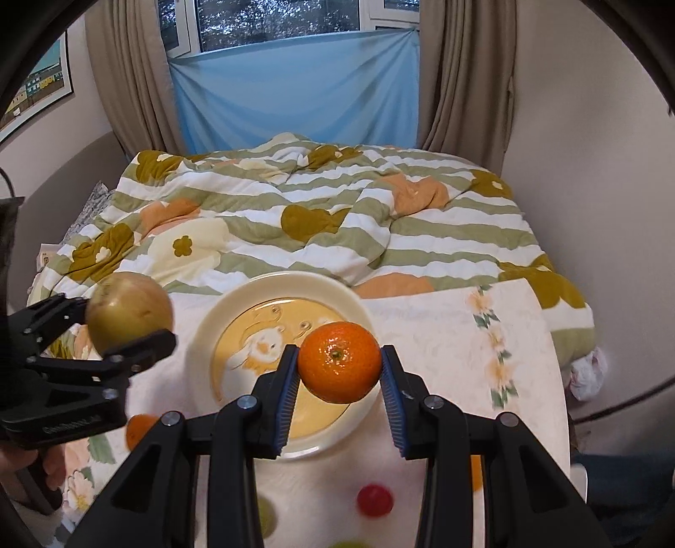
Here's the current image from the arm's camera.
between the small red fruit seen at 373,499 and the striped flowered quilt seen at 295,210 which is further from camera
Farther: the striped flowered quilt

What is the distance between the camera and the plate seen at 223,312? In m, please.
It's roughly 0.278 metres from the lens.

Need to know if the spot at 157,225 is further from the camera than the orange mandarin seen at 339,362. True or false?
True.

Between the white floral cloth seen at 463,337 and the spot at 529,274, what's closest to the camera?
The white floral cloth seen at 463,337 is the nearer one.

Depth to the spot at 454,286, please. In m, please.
Somewhere near 0.485 metres.

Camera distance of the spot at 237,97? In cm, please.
Looks like 104.5 centimetres.

